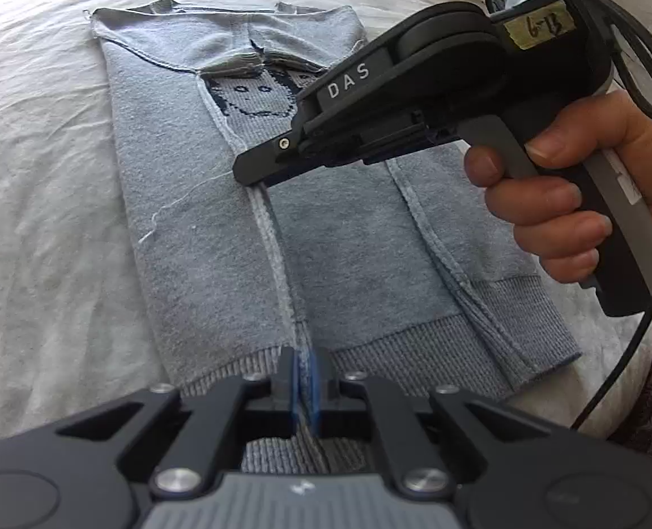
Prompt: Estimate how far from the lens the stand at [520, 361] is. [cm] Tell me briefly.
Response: I can't answer that: there isn't a stand in the photo.

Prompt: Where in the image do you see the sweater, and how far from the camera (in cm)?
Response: [192, 220], 22.5cm

